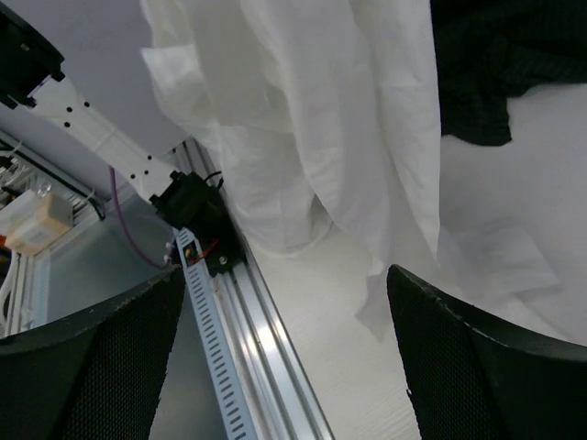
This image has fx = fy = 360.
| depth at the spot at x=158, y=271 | 0.675 m |
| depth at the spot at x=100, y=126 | 0.467 m |
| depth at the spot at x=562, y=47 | 0.495 m |
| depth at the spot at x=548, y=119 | 0.490 m |
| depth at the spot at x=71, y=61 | 0.650 m |
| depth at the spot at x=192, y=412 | 0.504 m |
